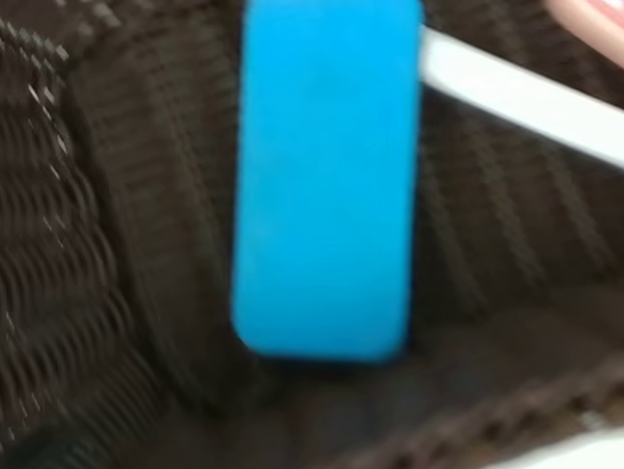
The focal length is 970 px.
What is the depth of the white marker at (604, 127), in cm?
29.3
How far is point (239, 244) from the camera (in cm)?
28.7
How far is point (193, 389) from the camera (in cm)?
31.1
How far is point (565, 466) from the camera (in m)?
0.313
